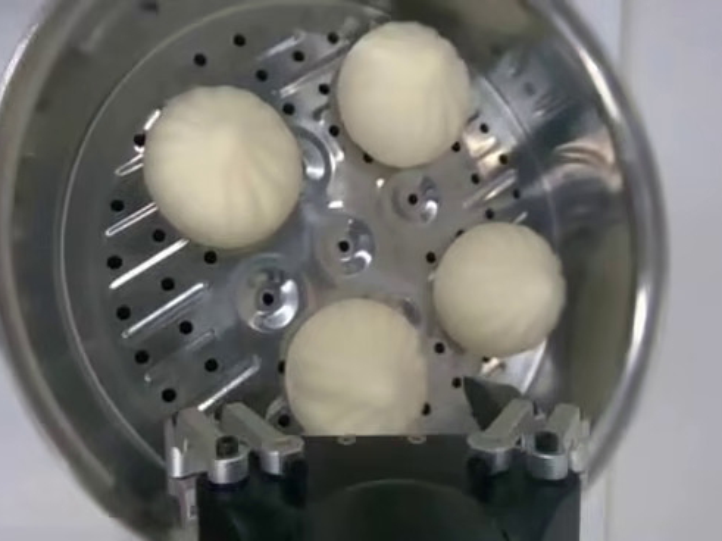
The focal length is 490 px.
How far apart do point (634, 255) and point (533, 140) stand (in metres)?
0.091

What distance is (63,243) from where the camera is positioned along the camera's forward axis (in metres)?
0.221

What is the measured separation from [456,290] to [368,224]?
2.43 inches

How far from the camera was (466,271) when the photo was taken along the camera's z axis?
0.857 feet

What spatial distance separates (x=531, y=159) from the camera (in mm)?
297

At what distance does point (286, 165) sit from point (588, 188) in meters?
0.169

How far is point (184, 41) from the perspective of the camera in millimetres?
255

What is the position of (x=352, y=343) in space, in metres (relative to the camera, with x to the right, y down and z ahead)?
(-0.005, 0.037, 0.247)

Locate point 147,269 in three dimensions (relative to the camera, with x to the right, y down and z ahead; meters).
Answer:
(-0.107, 0.000, 0.239)

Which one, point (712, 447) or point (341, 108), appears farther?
point (712, 447)

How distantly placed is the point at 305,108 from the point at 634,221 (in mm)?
186

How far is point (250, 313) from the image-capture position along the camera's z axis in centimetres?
25.2

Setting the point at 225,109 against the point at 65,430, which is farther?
the point at 225,109

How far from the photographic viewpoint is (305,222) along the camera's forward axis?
26.6 cm

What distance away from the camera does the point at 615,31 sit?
0.539 m

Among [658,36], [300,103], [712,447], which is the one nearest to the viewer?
[300,103]

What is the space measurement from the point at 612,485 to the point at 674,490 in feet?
0.174

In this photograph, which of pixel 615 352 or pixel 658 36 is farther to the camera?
pixel 658 36

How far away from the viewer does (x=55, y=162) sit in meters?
0.206

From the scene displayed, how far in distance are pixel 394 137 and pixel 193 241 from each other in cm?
11.6

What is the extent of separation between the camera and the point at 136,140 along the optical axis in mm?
244

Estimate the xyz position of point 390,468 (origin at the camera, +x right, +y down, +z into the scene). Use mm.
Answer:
(9, 61, 149)

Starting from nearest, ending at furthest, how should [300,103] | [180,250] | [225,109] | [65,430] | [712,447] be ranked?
[65,430]
[225,109]
[180,250]
[300,103]
[712,447]
